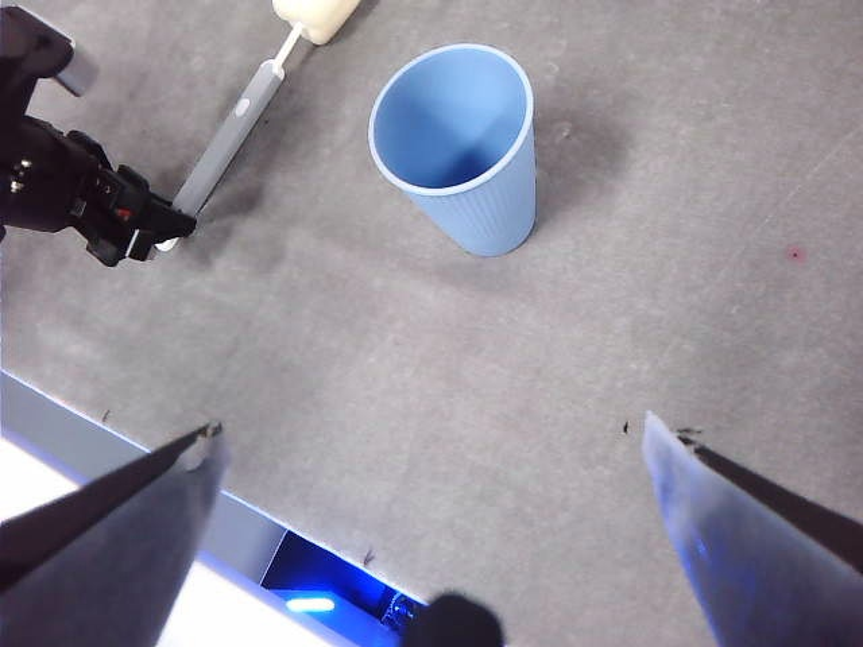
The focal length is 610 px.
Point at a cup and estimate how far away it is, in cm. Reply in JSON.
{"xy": [459, 150], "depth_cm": 37.1}
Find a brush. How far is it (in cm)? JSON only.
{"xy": [236, 128], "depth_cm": 46.0}
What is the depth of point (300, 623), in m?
0.346
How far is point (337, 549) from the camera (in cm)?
35.5
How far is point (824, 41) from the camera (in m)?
0.365
